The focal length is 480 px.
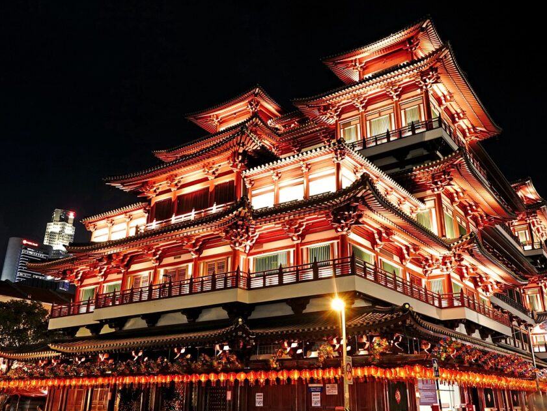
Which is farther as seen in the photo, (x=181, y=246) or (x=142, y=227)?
(x=142, y=227)

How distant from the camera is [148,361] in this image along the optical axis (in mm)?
30302

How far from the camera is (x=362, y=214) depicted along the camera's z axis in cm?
2823

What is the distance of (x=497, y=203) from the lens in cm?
4089

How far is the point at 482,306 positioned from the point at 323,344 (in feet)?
56.2

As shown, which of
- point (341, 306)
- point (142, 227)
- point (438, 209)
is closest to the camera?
point (341, 306)

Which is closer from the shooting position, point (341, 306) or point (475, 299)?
point (341, 306)

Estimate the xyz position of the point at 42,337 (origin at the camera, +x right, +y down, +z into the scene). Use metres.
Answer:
(-25.07, 14.32, 53.86)

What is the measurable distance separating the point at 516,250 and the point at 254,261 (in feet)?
106

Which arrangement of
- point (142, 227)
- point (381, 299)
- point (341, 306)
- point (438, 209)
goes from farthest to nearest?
1. point (142, 227)
2. point (438, 209)
3. point (381, 299)
4. point (341, 306)

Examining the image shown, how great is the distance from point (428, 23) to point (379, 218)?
66.1ft

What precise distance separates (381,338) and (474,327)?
46.4 ft

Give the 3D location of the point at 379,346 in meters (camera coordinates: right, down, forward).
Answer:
(4.99, 6.63, 22.73)

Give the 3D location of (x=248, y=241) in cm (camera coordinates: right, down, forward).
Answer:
(-161, 229, 3144)

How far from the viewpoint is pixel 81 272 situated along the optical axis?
42344 mm

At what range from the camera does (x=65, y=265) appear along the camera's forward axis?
41.7 meters

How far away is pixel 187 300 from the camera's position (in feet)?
103

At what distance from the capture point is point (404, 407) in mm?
25220

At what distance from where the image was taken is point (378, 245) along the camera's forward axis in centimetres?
3067

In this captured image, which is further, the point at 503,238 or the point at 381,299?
the point at 503,238

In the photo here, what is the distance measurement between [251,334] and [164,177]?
60.0ft

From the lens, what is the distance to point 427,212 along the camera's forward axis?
35.5m

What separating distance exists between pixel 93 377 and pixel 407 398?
20.2 m
